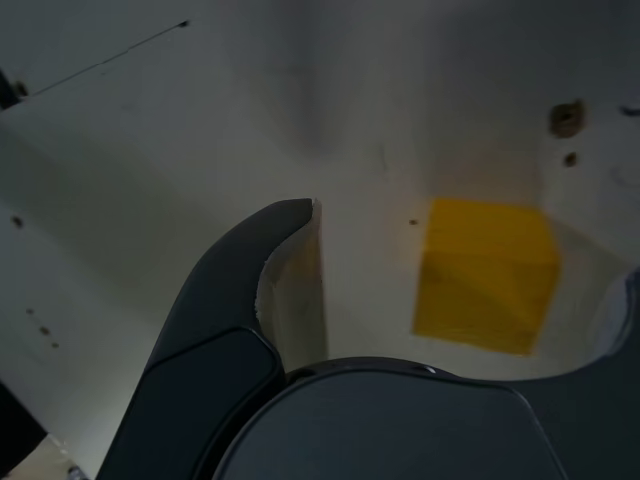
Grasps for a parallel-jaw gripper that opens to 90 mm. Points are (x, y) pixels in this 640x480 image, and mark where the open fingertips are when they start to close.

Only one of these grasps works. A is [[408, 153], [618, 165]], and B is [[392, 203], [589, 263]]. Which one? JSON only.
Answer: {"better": "B", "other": "misses"}

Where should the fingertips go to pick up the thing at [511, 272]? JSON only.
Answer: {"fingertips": [[398, 244], [573, 275]]}

